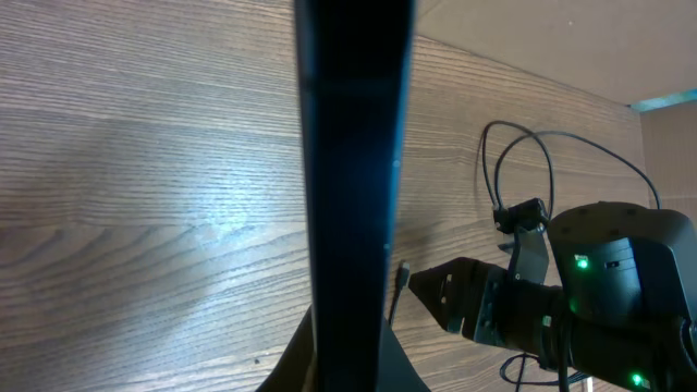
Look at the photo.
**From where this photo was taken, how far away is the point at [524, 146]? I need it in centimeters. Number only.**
59.1

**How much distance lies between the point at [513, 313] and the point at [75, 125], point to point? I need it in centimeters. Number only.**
38.3

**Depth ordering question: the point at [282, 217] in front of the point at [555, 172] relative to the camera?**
Yes

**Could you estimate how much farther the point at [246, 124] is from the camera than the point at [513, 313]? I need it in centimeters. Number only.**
6.2

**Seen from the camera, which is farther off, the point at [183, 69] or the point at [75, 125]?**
point at [183, 69]

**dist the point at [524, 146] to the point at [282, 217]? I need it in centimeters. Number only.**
44.1

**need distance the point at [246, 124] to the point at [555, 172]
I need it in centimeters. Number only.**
55.2

